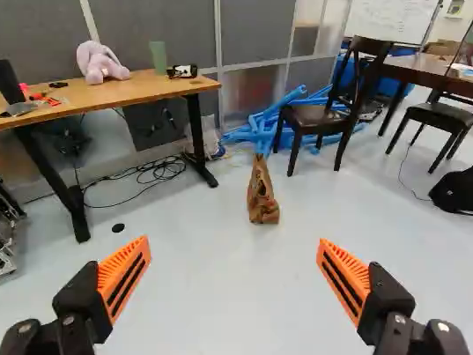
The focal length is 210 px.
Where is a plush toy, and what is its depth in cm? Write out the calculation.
Pixel: (97, 64)
Edges: (78, 65), (117, 57)
Size in pixels = sqrt((117 - 78)^2 + (65 - 57)^2) = 40 px
True size: about 22.2 cm
Depth = focal length * true size / size in pixels = 210 * 22.2 / 40 = 116.5 cm
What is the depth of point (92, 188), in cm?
158.7
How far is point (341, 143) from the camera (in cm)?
163.5
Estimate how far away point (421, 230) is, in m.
1.294
